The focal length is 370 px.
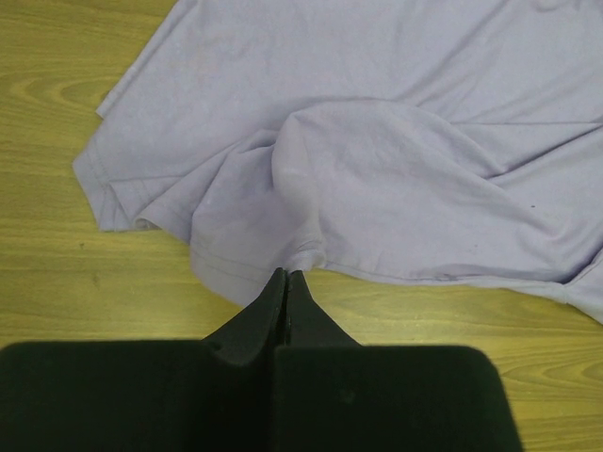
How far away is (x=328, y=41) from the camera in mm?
289

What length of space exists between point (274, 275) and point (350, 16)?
24.8 centimetres

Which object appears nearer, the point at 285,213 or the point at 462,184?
the point at 285,213

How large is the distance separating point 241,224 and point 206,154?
6.3cm

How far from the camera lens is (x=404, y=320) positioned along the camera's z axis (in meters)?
0.317

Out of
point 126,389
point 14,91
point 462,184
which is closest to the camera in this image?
point 126,389

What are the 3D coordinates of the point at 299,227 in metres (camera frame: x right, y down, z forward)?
(-0.003, -0.002, 0.247)

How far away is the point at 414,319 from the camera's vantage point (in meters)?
0.319

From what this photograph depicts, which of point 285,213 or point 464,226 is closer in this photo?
point 285,213

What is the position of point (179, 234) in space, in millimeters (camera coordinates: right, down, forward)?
(-91, 3, 271)

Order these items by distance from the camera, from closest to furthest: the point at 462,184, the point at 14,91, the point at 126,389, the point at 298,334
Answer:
the point at 126,389
the point at 298,334
the point at 14,91
the point at 462,184

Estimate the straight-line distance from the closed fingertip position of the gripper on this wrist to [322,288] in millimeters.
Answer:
157

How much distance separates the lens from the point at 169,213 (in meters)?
0.264

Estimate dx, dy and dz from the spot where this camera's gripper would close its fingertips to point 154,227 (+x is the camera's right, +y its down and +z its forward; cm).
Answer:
(-10.4, -2.1, 12.4)

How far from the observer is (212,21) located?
271 millimetres

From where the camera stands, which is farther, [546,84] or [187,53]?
[546,84]

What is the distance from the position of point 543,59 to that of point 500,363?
27.9cm

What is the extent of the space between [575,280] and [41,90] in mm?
468

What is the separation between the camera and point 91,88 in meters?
0.258

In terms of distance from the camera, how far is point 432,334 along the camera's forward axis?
0.323 metres

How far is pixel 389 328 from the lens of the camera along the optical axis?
1.031 ft

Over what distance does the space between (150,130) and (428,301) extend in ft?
0.864

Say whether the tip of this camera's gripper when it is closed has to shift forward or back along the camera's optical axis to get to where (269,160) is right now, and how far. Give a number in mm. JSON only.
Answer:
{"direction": "forward", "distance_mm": 115}

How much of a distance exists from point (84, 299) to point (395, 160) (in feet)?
0.849

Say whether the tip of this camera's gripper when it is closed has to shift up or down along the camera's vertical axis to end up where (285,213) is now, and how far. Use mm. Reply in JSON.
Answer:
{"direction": "up", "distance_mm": 30}

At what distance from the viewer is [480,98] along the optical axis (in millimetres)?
317

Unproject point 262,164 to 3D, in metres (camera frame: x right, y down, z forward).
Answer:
(-0.030, -0.047, 0.263)
